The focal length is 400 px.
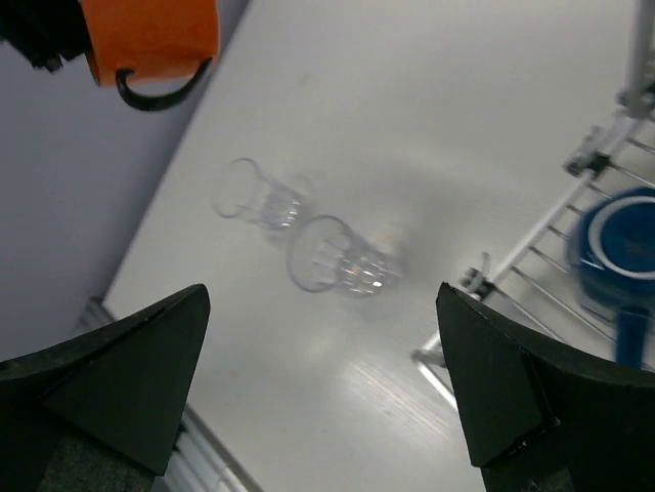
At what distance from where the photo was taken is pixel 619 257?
0.724 feet

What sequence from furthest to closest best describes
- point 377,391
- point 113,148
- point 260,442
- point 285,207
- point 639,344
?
point 113,148 → point 285,207 → point 260,442 → point 377,391 → point 639,344

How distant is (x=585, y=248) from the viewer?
234 millimetres

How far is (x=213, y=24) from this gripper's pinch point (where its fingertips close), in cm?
22.7

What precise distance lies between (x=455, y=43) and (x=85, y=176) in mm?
666

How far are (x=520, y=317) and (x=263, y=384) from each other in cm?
32.8

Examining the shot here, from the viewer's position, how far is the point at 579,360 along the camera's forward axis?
80 mm

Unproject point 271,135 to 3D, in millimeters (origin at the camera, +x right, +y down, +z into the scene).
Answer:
(-103, -175, 649)

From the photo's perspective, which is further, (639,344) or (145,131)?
(145,131)

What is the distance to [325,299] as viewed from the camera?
50.9 cm

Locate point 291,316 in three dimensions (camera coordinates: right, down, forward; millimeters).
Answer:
(-59, 95, 532)

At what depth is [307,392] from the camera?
488mm

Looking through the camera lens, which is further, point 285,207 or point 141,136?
point 141,136

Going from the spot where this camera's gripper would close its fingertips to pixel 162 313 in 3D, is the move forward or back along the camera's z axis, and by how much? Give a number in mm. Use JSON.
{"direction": "back", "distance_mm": 37}

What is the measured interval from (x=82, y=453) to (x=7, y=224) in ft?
2.57

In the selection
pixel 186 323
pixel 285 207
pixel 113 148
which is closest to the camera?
pixel 186 323

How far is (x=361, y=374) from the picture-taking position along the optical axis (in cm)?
45.6

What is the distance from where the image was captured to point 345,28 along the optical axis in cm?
62.3

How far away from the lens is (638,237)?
21.9 centimetres

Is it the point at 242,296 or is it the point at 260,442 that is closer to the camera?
the point at 260,442

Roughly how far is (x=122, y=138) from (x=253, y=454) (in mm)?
608

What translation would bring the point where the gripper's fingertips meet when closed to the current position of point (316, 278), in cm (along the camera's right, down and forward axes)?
(-1.9, 2.6, 37.6)

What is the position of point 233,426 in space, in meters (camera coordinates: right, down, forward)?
(-0.136, 0.244, 0.535)

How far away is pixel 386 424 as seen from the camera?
42.5cm

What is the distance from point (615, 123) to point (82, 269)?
873mm

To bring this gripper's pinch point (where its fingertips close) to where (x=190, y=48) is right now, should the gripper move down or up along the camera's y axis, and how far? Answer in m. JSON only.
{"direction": "up", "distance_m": 0.154}

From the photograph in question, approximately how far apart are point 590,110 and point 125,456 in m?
0.47
